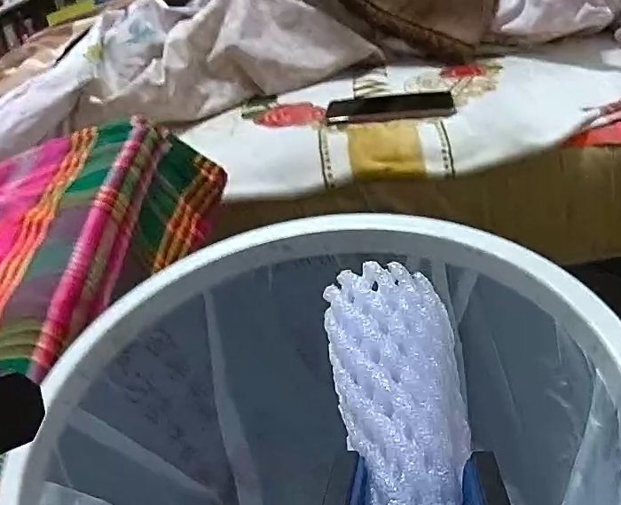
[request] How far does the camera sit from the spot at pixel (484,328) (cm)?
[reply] Approx. 23.6 centimeters.
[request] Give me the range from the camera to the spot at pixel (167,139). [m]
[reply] Approx. 0.482 meters.
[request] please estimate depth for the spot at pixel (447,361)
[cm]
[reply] Approx. 13.5 centimeters.
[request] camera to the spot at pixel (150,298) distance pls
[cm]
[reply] Approx. 24.5 centimeters.
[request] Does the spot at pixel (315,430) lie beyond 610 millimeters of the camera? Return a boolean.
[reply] False
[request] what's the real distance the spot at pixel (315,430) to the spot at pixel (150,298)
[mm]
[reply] Approx. 119 millimeters.
